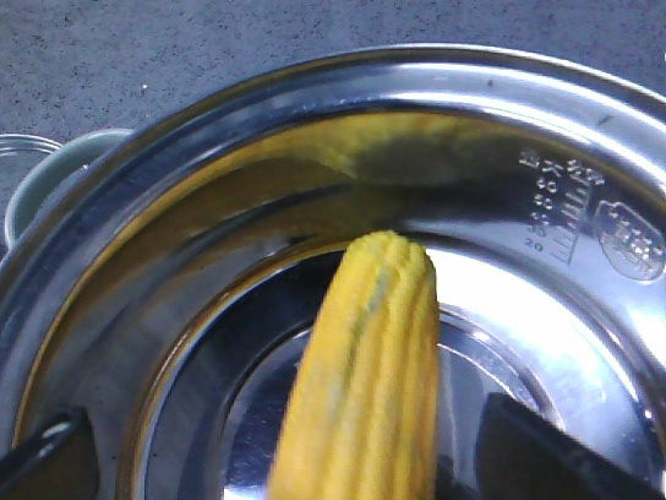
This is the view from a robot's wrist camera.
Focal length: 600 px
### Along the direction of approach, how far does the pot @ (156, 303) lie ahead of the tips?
4.2 inches

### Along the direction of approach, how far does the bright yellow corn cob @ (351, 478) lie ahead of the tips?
0.4 inches

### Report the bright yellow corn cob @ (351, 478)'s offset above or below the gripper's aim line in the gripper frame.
0.6 inches down

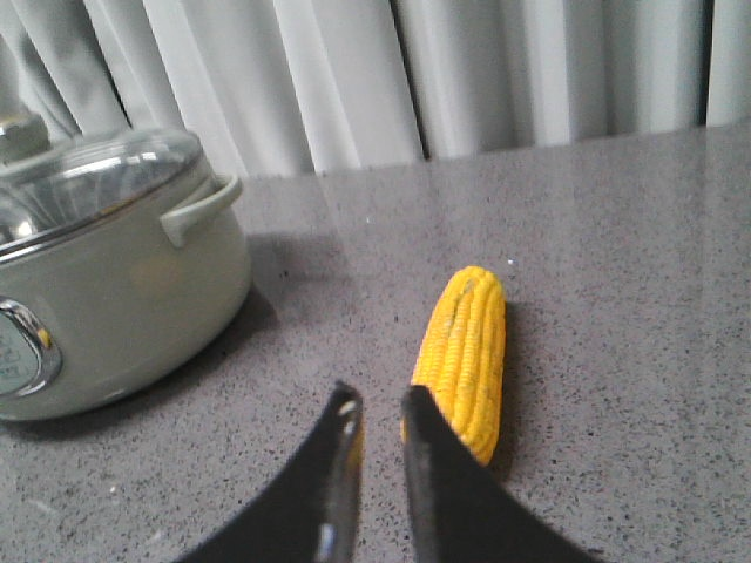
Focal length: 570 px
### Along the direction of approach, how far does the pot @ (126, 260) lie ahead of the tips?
9.9 inches

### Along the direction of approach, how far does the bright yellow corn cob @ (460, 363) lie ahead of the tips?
6.5 inches

